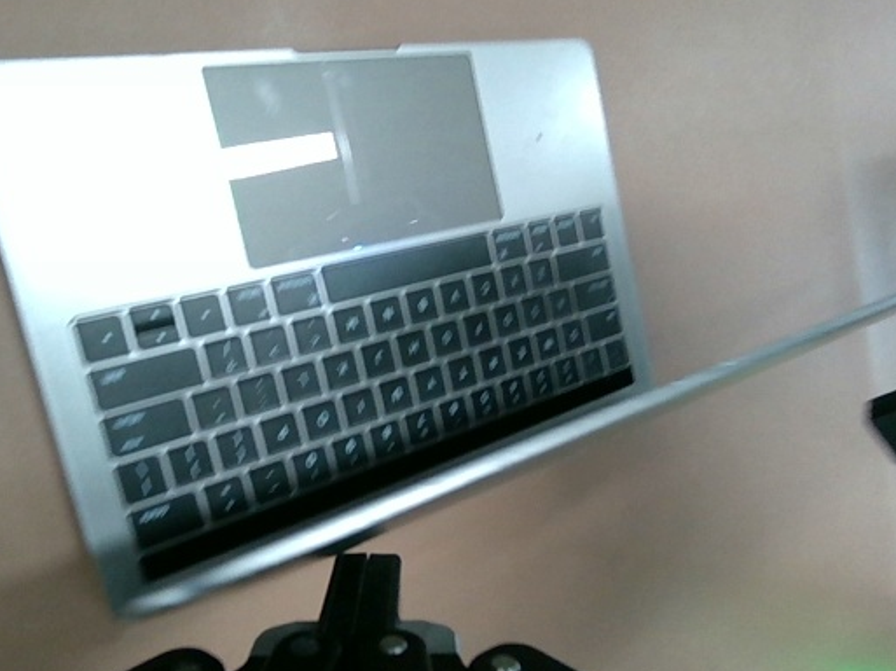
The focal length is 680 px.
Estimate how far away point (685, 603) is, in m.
0.424
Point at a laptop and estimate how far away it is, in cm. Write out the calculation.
Pixel: (322, 287)
Endpoints: (266, 51), (401, 514)
Apparent size = sqrt((401 - 266)**2 + (514 - 51)**2) = 482 px
True size ~ 21.3 cm
Distance = focal length * true size / apparent size = 680 * 21.3 / 482 = 30.0 cm
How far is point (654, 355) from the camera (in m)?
0.404
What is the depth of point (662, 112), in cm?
41.2
